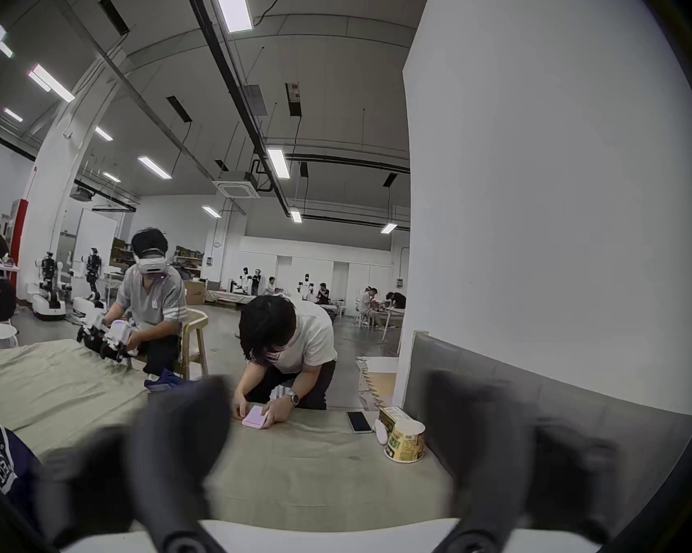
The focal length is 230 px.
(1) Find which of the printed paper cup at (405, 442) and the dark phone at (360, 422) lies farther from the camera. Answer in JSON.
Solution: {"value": "dark phone"}
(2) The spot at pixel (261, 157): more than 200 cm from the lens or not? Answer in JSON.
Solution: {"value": true}
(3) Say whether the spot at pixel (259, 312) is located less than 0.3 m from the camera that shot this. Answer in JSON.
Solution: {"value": false}
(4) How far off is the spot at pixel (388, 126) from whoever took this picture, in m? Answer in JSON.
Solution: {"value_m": 5.217}
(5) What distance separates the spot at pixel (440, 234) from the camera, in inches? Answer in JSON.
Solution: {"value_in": 41.6}
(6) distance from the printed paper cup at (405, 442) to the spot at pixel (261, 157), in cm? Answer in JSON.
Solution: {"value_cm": 513.3}
